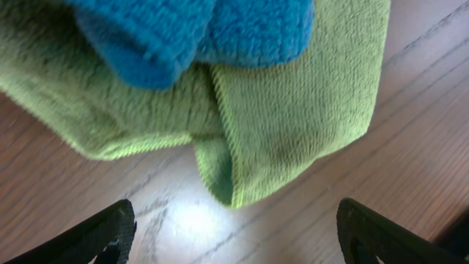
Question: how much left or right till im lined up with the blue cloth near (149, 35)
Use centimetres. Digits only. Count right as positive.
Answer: -2.1

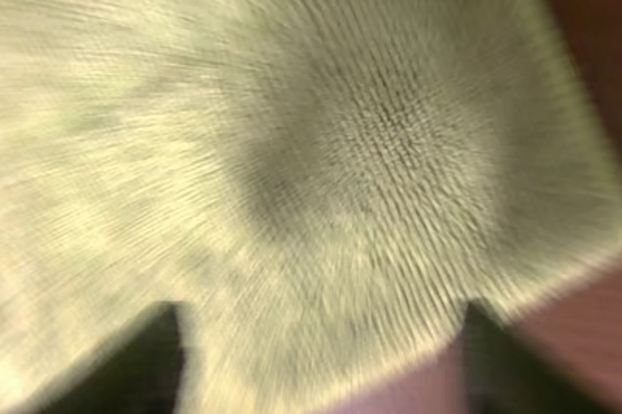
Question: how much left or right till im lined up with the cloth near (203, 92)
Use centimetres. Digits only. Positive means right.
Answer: -2.7

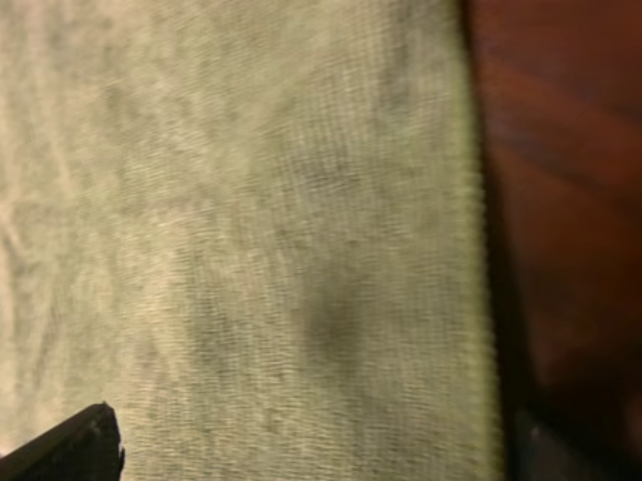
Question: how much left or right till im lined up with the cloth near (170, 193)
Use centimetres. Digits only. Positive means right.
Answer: -4.2

